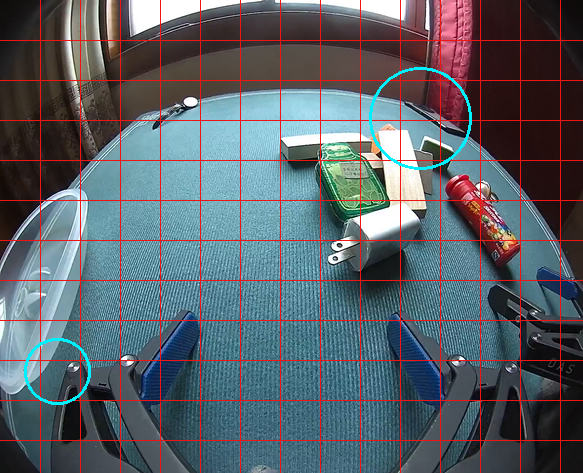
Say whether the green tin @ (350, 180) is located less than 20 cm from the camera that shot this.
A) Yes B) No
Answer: A) Yes
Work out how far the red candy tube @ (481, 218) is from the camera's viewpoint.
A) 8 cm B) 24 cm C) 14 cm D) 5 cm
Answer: C) 14 cm
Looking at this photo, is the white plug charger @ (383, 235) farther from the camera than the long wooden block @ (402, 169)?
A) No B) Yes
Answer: A) No
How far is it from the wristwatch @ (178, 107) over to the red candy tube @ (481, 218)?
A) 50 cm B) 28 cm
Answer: A) 50 cm
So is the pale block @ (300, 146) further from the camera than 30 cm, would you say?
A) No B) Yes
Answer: A) No
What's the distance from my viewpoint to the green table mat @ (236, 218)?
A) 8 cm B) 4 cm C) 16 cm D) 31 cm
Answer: C) 16 cm
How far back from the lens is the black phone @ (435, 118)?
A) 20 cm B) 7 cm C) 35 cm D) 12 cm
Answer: C) 35 cm
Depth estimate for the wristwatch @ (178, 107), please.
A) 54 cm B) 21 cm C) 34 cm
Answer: C) 34 cm
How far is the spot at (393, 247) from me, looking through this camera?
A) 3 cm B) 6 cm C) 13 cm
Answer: C) 13 cm
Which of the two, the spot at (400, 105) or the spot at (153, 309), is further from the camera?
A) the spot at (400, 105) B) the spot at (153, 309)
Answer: A) the spot at (400, 105)
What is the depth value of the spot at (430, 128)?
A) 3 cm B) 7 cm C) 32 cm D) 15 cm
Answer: C) 32 cm
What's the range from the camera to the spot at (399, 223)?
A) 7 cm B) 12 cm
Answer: B) 12 cm
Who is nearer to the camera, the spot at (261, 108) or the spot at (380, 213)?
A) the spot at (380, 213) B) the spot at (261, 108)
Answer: A) the spot at (380, 213)
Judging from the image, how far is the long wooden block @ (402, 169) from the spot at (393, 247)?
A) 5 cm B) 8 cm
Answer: B) 8 cm
